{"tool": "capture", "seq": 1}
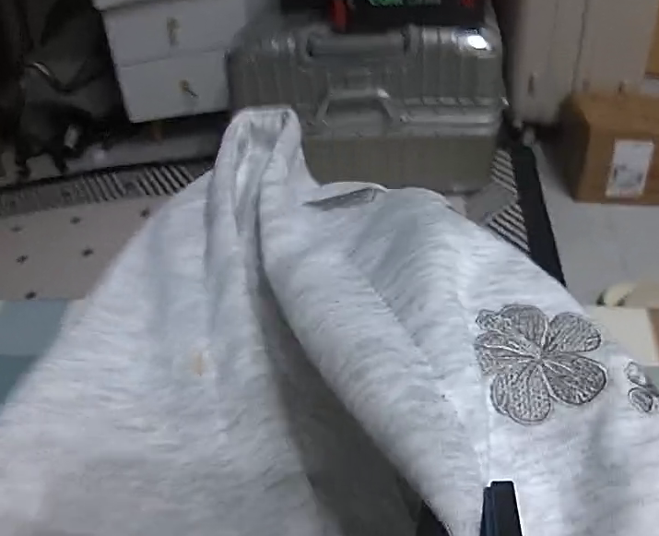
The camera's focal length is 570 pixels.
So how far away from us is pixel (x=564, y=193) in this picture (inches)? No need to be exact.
~40 inches
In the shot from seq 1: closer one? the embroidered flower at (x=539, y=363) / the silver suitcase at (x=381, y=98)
The embroidered flower
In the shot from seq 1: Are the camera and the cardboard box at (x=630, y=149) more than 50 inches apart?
Nope
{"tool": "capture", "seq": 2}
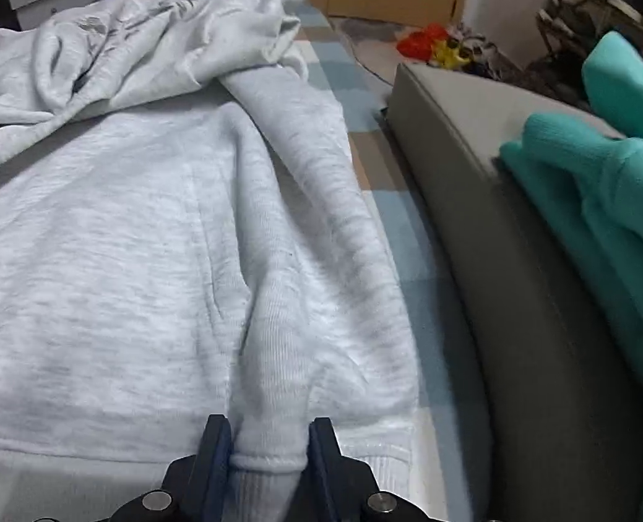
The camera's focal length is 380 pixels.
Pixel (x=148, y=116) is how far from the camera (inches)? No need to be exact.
~9 inches
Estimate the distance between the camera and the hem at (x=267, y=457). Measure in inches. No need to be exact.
~4 inches
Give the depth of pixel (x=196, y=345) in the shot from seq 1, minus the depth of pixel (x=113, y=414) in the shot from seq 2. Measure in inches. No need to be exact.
3 inches
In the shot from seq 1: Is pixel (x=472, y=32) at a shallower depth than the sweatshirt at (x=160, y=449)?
Nope
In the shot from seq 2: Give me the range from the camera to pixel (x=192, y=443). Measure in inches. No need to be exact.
~4 inches
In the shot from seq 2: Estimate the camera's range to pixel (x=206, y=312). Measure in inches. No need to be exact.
~5 inches
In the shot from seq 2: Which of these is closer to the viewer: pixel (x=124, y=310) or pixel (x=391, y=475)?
Pixel (x=391, y=475)
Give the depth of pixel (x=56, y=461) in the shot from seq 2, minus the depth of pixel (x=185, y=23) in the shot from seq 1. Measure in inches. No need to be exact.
-39 inches
